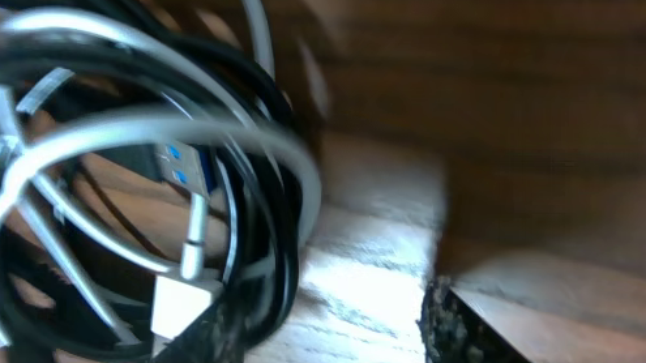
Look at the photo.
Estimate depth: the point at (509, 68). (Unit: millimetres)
~80 mm
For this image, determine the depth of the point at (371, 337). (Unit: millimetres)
~113 mm
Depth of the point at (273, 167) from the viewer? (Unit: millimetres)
~86 mm
